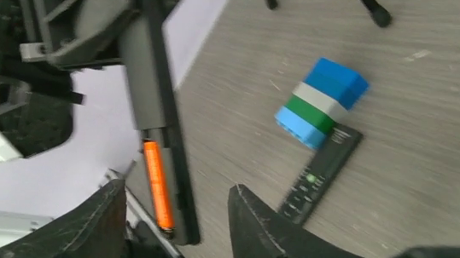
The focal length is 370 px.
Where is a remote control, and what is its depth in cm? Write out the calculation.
Location: (318, 174)
Edges: (307, 164), (332, 181)
Apparent size = √((332 − 307)² + (181 − 164)²) = 30 px
True size ≈ 3.5 cm
Distance = focal length × true size / apparent size = 370 × 3.5 / 30 = 43.2 cm
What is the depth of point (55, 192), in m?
0.814
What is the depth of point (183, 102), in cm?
73.2
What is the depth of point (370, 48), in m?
0.455
